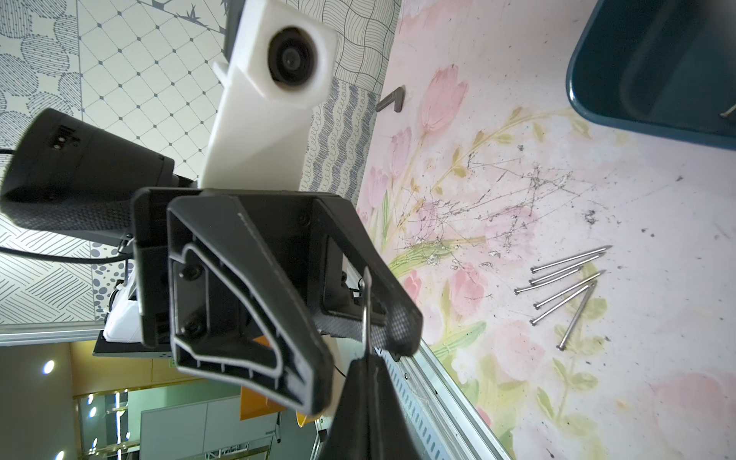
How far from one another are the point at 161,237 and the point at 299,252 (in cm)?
6.0

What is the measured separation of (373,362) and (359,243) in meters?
0.046

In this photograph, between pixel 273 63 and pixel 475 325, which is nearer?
pixel 273 63

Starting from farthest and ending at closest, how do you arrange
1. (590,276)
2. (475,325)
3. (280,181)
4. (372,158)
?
(372,158) > (475,325) > (590,276) > (280,181)

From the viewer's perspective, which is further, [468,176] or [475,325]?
[468,176]

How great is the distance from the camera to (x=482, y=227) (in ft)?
1.191

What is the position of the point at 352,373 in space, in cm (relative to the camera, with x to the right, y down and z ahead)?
(-0.4, 4.5, 8.3)

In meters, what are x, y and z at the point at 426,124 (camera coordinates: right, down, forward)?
(0.119, -0.178, 0.493)

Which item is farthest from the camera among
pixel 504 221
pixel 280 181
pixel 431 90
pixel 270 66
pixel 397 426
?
pixel 431 90

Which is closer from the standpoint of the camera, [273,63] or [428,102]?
[273,63]

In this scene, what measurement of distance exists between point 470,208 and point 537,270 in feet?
0.400

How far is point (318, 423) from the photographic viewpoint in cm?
85.6

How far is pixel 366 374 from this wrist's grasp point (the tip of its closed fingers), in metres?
0.015

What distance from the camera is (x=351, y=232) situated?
121 mm

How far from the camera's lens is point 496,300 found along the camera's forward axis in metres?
0.335

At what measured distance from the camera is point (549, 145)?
11.53 inches

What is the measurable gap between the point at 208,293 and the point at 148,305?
3.3cm

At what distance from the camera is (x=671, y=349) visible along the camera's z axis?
20.1 centimetres

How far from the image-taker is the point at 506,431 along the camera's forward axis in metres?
0.309

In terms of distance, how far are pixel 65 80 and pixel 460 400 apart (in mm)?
854

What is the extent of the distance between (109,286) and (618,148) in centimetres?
97.8

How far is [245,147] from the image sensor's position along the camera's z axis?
12.2 centimetres

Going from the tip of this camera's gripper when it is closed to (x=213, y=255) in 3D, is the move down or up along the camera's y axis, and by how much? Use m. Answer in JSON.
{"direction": "up", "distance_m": 0.041}

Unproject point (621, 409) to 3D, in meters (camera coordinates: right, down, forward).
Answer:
(0.222, 0.149, 0.222)

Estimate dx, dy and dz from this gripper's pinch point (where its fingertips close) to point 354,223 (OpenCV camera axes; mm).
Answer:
(-5, -51, 34)

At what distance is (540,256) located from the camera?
0.956 feet

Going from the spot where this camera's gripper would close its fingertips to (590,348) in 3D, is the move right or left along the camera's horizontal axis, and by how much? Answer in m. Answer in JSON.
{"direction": "right", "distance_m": 0.215}
